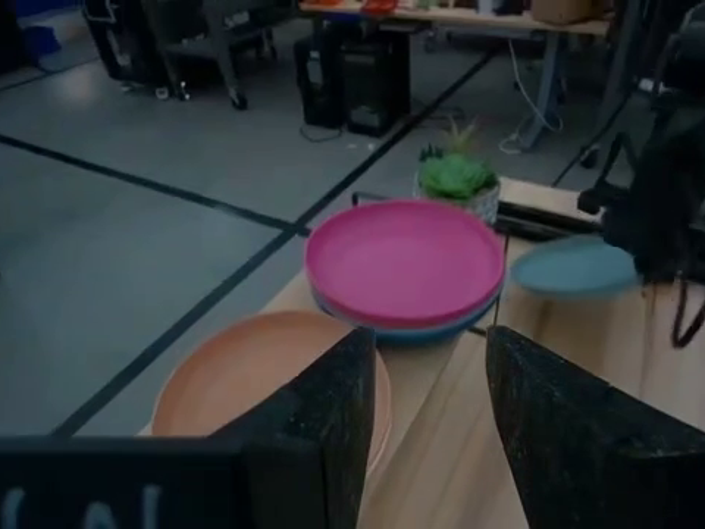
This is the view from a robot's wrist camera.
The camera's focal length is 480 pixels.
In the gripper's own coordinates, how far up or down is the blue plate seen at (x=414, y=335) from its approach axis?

down 5.5 in

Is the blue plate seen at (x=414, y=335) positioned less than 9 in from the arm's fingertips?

no

